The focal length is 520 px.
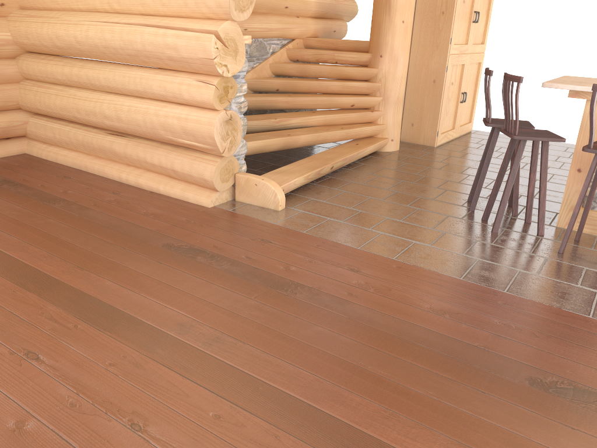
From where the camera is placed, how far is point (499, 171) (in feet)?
15.1

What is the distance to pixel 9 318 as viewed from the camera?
9.59 ft

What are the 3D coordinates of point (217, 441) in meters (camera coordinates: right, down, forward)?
(-0.34, 0.90, 2.14)

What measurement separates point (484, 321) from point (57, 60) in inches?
201

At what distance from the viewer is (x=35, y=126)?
6.19 m

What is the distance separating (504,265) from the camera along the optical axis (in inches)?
153

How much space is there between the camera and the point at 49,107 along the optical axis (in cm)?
583

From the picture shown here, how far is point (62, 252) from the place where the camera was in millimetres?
3748

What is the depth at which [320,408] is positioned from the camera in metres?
2.35

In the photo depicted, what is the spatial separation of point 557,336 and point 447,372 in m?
0.83

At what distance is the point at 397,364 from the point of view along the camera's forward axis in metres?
2.68

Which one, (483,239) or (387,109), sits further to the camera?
(387,109)

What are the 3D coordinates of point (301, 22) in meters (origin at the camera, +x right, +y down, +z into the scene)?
(0.04, -2.81, 7.22)

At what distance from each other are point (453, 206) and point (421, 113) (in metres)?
2.98

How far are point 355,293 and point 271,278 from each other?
583 millimetres

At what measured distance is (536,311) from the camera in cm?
326

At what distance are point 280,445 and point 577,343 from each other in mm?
1861

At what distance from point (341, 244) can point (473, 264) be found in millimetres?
1014

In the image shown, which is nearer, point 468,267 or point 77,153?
point 468,267

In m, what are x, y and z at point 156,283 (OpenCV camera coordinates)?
(-0.93, 0.39, 3.38)

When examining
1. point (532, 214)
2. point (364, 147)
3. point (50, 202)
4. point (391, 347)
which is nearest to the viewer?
point (391, 347)

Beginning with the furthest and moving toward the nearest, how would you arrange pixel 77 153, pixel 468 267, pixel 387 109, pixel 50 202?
1. pixel 387 109
2. pixel 77 153
3. pixel 50 202
4. pixel 468 267

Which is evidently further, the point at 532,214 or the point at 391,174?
the point at 391,174
